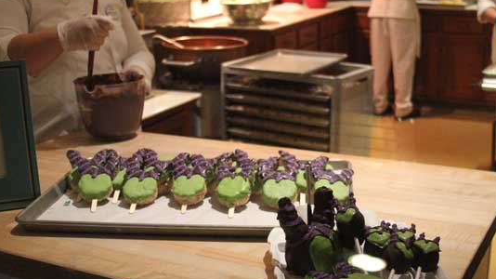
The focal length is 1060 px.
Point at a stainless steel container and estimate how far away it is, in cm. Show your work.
Pixel: (293, 100)
Opposite edges: (223, 102), (372, 99)
Span in pixels = √((372 − 223)² + (102 − 99)²) = 149 px
Actual span ≈ 55.8 cm
Distance from the camera = focal length × actual span ÷ span in pixels = 1060 × 55.8 ÷ 149 = 397.0 cm
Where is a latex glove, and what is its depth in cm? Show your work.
Pixel: (84, 33)
Opposite edges: (58, 38), (114, 25)
Span in pixels = √((114 − 58)² + (38 − 25)²) = 57 px
Actual span ≈ 14.6 cm
Distance from the camera = focal length × actual span ÷ span in pixels = 1060 × 14.6 ÷ 57 = 271.5 cm
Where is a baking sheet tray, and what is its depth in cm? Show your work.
Pixel: (150, 216)
Opposite edges: (16, 219), (350, 166)
Span in pixels = √((350 − 16)² + (219 − 166)²) = 338 px
Actual span ≈ 71.6 cm
Distance from the camera = focal length × actual span ÷ span in pixels = 1060 × 71.6 ÷ 338 = 224.5 cm
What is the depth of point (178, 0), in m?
5.34
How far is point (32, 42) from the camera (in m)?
2.76
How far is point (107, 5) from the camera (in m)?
3.11
